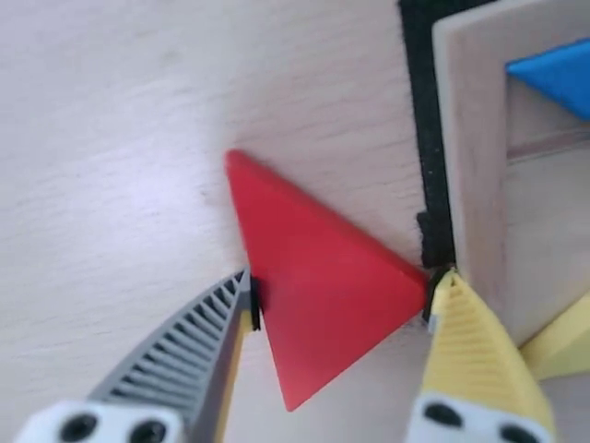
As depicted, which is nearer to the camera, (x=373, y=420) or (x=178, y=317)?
(x=178, y=317)

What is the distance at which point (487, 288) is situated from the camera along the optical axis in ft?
0.37

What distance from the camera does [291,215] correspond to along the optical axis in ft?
0.34

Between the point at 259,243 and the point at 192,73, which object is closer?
the point at 192,73

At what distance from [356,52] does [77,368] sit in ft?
0.43

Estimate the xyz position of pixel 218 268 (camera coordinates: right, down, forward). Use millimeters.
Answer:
(-18, 14, 114)

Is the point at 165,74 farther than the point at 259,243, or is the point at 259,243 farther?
the point at 259,243

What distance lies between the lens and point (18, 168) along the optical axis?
100 millimetres

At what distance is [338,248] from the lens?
0.11m

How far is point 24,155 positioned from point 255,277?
63 millimetres

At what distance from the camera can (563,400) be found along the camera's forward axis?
144 mm

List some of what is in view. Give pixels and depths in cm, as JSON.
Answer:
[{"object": "tray", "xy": [470, 138], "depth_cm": 9.0}, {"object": "red triangle", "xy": [304, 259], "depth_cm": 11.1}]

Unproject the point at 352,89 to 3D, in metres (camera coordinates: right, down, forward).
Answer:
(0.014, -0.026, 0.087)

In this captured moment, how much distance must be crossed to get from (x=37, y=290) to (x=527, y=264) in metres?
0.14

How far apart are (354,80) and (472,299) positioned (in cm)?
6.1

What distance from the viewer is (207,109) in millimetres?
90

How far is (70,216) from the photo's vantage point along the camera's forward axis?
0.11 m

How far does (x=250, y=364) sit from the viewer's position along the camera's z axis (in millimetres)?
139
